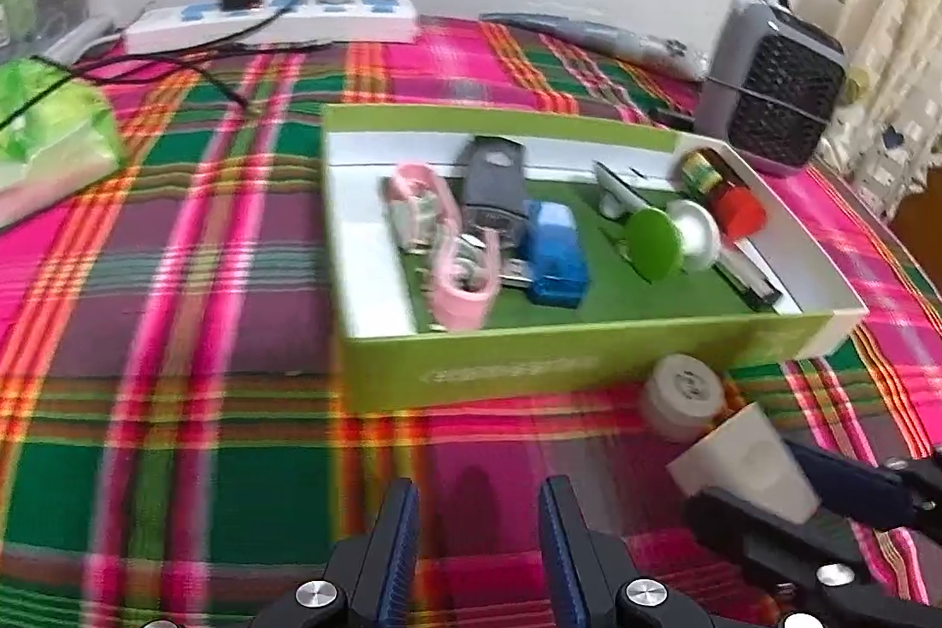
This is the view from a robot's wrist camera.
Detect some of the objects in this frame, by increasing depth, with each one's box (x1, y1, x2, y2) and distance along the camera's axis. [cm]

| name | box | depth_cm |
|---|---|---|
| green cardboard box | [323, 104, 867, 413] | 14.3 |
| white round cap | [640, 355, 725, 443] | 16.9 |
| pink clip | [429, 228, 501, 332] | 17.8 |
| blue plastic sharpener | [521, 201, 590, 308] | 20.3 |
| pink clip | [386, 162, 461, 253] | 21.0 |
| green round cap | [624, 208, 684, 283] | 21.7 |
| white round cap | [668, 199, 722, 272] | 22.0 |

